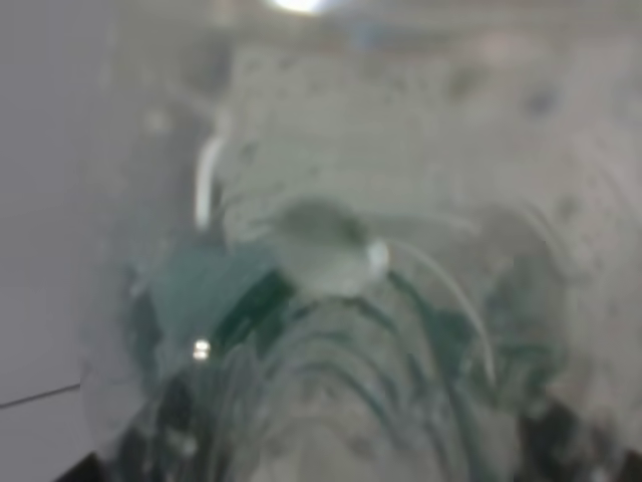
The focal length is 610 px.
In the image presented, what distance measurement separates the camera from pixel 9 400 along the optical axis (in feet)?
1.58

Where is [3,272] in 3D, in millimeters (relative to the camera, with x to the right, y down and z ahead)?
(-237, 20, 450)

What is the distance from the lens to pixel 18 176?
425 mm

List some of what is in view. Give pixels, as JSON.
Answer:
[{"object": "bottle", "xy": [331, 301]}]

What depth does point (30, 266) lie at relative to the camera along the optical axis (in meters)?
0.45

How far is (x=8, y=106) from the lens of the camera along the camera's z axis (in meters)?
0.41

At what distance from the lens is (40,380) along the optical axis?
47.4 cm

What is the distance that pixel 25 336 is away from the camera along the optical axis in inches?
18.39

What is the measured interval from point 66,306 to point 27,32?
7.53 inches

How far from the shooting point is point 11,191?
42.9 centimetres

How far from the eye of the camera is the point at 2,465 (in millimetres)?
506

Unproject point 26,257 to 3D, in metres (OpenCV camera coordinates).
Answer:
(-0.219, 0.009, 0.449)
